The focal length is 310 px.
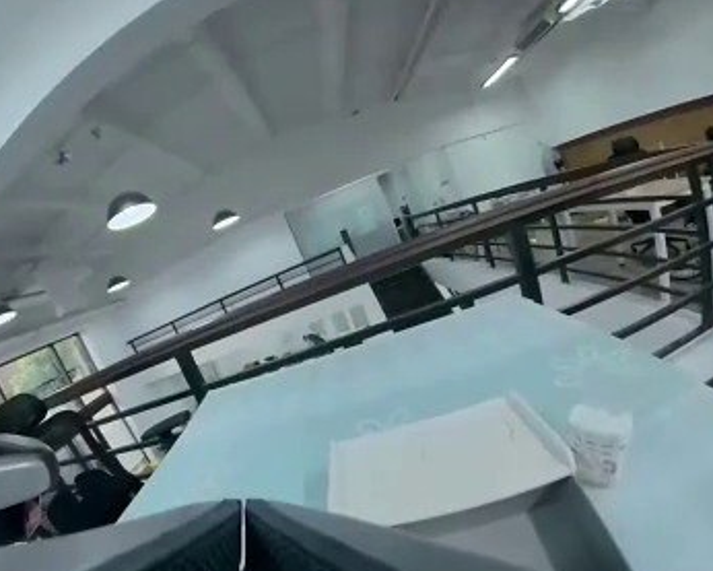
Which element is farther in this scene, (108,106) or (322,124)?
(322,124)

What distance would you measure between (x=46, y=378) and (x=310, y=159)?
684.7cm

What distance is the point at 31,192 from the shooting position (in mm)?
2447

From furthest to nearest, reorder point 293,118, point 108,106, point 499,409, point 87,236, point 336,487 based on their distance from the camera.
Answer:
point 293,118 → point 87,236 → point 108,106 → point 499,409 → point 336,487

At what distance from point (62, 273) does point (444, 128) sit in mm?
7789

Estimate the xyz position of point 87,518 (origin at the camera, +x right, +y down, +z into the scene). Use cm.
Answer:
(-85.2, 78.7, 58.2)

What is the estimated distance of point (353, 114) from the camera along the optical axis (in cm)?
607.7

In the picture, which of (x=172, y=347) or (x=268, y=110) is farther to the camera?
(x=268, y=110)

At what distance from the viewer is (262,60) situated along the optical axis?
3.508 meters

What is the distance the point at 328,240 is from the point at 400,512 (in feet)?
22.035

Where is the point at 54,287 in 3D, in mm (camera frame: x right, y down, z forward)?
(-4781, -182, 3468)

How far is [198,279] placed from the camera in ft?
19.836

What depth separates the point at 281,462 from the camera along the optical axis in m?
0.489

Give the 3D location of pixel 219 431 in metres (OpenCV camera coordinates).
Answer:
(-0.325, 0.365, 0.658)

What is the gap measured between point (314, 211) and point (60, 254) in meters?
5.117

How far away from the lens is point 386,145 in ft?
20.940

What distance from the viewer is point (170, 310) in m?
5.935

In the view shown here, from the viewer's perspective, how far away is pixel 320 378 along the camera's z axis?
81.5cm

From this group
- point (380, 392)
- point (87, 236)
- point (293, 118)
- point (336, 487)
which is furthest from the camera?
point (293, 118)

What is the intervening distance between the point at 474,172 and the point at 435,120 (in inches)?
49.95

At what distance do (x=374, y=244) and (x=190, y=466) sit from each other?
22.123ft

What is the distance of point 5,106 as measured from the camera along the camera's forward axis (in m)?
0.741
